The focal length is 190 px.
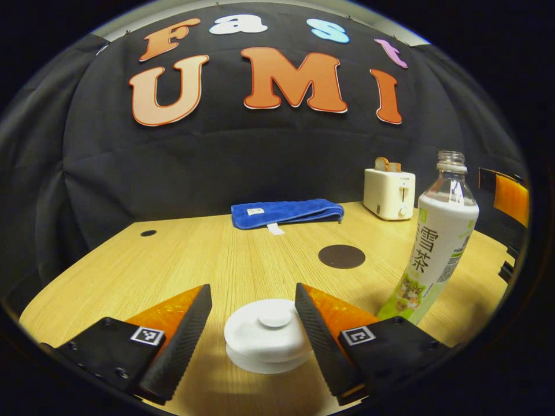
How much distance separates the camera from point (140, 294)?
0.696ft

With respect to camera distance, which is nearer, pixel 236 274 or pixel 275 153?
pixel 236 274

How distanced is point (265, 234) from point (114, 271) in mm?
386

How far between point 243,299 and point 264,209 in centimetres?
37.7

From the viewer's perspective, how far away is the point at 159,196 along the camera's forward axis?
21.68 inches

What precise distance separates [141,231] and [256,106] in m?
0.60

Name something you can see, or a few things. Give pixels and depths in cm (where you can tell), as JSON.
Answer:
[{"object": "wooden table", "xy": [169, 260], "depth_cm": 33.6}, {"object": "white toaster", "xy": [388, 193], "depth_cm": 44.9}, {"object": "folded blue towel", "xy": [285, 212], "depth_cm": 54.5}, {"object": "uncapped water bottle", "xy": [437, 242]}]

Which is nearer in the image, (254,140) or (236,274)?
(236,274)

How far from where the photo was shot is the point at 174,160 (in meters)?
0.52

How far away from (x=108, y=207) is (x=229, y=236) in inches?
20.02

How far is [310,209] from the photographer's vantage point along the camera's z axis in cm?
53.8

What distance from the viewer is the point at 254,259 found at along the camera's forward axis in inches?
13.97

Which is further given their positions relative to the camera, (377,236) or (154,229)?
(154,229)

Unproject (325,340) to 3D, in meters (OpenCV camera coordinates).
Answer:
(0.029, 0.079, 0.073)

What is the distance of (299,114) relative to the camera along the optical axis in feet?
1.74

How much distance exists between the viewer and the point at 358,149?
0.57 metres

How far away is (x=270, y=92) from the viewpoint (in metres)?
0.49

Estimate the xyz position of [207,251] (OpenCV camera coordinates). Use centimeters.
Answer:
(-15.5, 11.3, 38.6)
